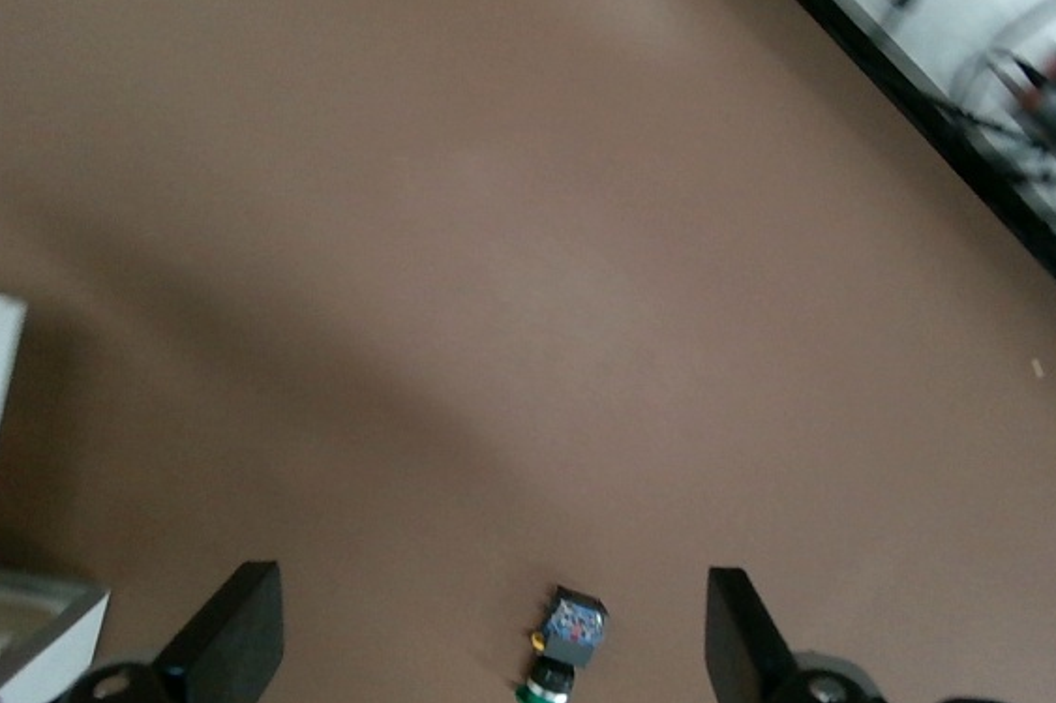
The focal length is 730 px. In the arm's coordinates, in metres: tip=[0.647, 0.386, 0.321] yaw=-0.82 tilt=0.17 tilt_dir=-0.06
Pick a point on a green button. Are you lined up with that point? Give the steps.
Green button: at (563, 653)
Going straight down, the gripper lands at: (467, 414)
Offset right in the picture: about 0.058 m
Offset up in the picture: about -0.154 m
Picture right, in the arm's axes = (cos(yaw), sin(yaw)) = (cos(-0.82), sin(-0.82)) = (0.682, -0.731)
Picture up, in the arm's axes = (-sin(yaw), cos(yaw)) = (0.731, 0.682)
Move = offset right * picture right + offset up * picture up = 0.058 * (0.682, -0.731) + (-0.154) * (0.731, 0.682) = (-0.073, -0.147) m
Goal = tip + move = (0.647, 0.386) + (-0.073, -0.147) = (0.574, 0.239) m
Distance to move = sqrt((-0.073)^2 + (-0.147)^2) = 0.164 m
Lined up (within 0.02 m)? 0.164 >= 0.02, so no
